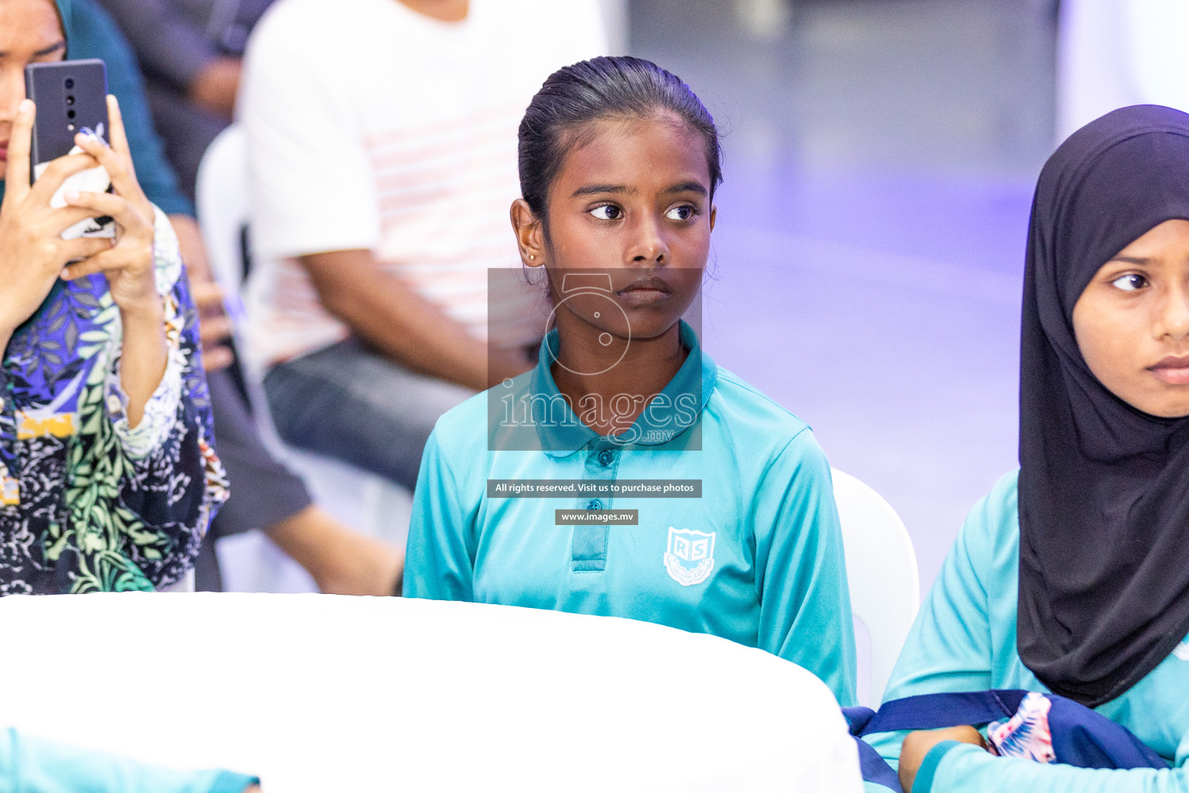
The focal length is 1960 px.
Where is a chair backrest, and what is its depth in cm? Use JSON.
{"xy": [876, 573], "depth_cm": 175.4}
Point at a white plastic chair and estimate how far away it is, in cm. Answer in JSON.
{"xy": [317, 471], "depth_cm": 226.6}
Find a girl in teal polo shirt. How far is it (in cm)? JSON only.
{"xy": [632, 409], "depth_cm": 164.2}
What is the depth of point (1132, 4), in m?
2.185
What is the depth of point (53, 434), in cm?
179.4
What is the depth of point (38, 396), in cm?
178.6
